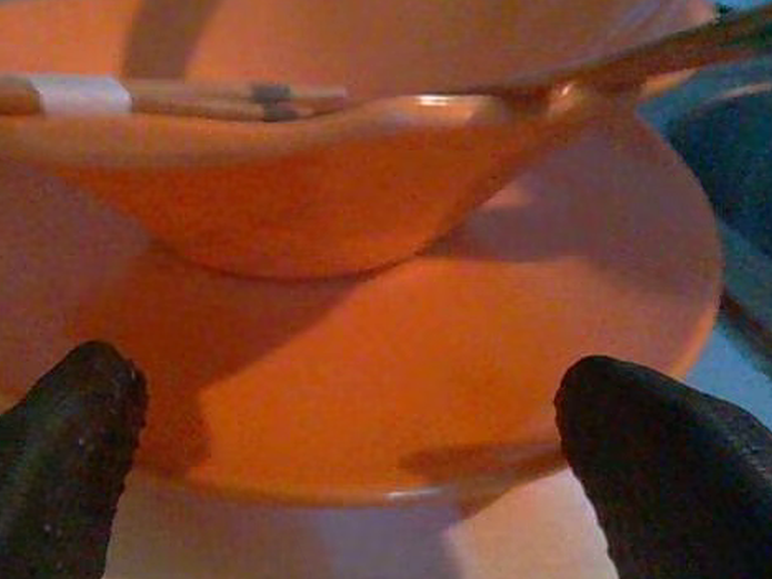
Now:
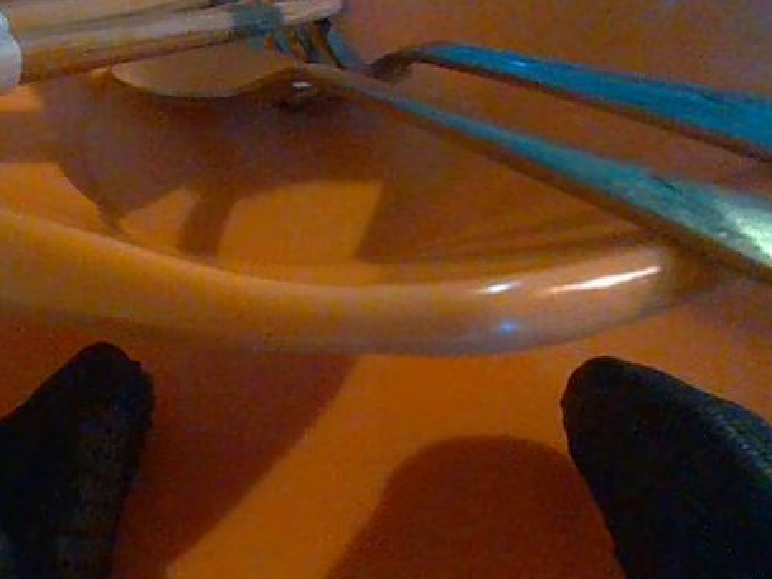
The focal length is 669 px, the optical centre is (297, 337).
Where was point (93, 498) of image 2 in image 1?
on the gripper
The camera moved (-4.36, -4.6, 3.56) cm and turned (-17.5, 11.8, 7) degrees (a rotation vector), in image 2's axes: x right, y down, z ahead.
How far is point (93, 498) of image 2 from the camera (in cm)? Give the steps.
Same point in image 1: it moves with the camera, so can't triangulate
Depth ≈ 7.8 cm
